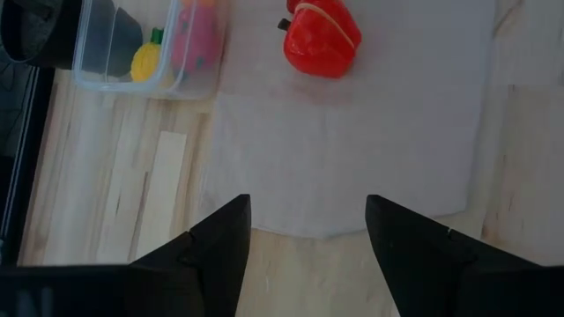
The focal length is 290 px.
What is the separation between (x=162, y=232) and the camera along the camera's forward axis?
12.57 inches

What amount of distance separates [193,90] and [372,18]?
171 mm

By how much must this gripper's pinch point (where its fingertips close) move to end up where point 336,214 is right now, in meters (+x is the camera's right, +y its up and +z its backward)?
(0.033, -0.026, -0.127)

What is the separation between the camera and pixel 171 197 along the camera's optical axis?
318mm

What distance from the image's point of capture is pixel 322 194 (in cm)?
24.3

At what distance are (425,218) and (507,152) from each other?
0.159 m

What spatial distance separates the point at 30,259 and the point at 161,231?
0.274 metres

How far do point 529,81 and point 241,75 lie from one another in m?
0.234

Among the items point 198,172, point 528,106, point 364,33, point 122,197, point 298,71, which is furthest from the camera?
point 122,197

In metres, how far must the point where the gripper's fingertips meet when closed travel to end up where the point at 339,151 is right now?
0.138

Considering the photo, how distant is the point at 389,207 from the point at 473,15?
19.9 centimetres

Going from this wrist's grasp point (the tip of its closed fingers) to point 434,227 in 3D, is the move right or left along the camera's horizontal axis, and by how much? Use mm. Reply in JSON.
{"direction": "right", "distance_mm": 30}

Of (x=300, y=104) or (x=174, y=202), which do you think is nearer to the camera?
(x=300, y=104)

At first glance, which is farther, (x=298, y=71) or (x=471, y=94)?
(x=298, y=71)

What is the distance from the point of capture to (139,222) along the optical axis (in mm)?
336

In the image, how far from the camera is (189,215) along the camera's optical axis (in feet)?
1.000

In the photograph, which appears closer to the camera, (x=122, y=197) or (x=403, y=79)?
(x=403, y=79)

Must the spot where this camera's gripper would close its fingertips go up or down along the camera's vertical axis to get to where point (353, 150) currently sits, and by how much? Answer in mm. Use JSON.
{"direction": "up", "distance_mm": 28}

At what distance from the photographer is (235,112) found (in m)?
0.288

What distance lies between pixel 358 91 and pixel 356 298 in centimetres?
16.9

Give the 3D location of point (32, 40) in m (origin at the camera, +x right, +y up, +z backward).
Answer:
(-0.281, 0.135, -0.314)

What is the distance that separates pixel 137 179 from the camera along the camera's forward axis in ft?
1.129

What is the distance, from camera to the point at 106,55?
30.2cm

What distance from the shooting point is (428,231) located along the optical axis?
0.074 m

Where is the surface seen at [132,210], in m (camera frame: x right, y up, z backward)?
(-0.184, -0.061, -0.343)

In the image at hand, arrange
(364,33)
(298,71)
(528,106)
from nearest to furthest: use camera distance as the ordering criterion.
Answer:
1. (528,106)
2. (364,33)
3. (298,71)

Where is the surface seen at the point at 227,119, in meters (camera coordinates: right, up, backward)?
(-0.058, 0.042, -0.292)
